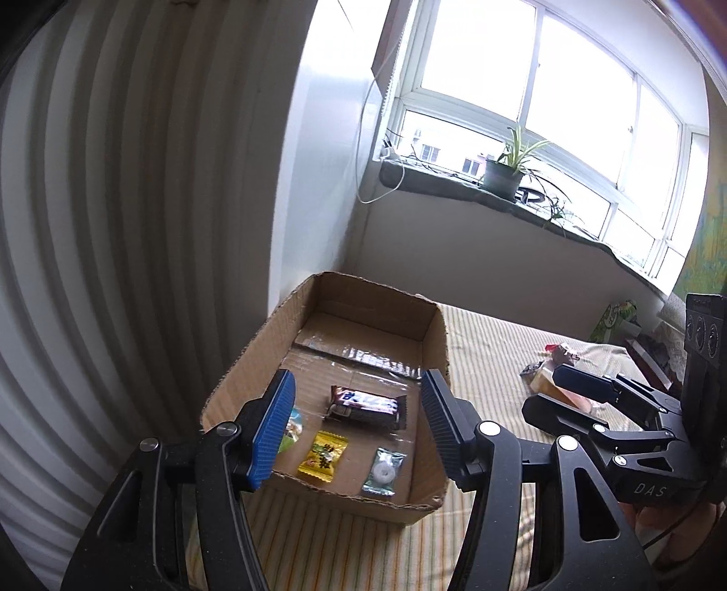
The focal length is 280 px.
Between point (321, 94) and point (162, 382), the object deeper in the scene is point (162, 382).
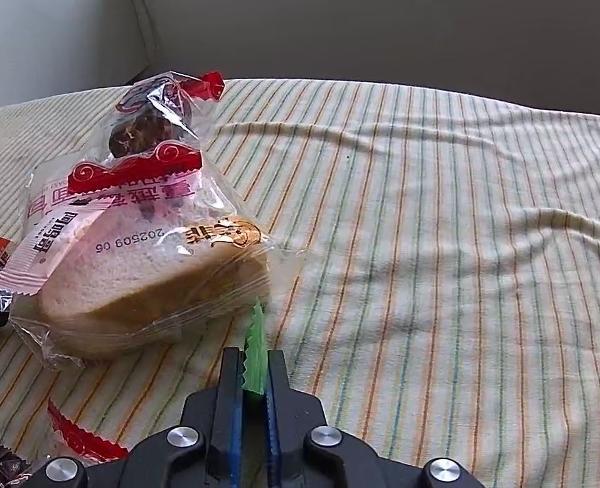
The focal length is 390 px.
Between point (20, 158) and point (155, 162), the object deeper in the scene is point (20, 158).
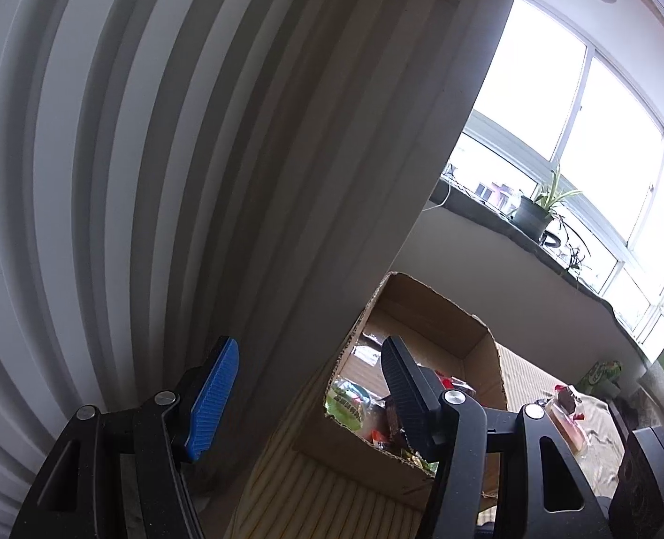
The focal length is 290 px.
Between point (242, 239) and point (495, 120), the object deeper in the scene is point (495, 120).
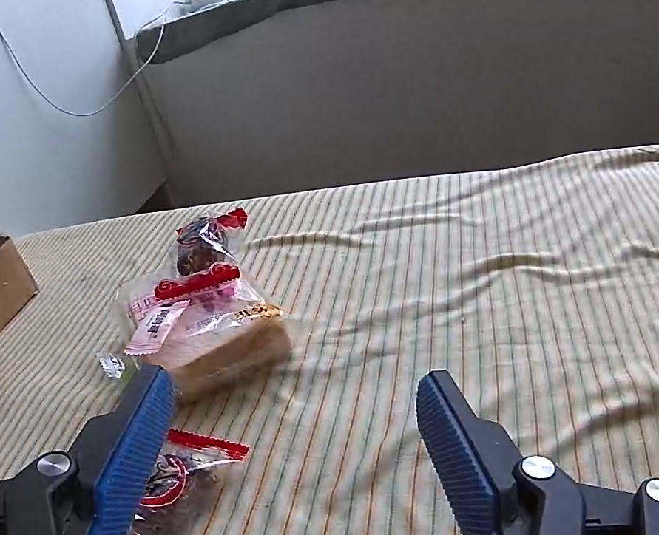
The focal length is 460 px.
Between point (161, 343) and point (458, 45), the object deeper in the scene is point (458, 45).
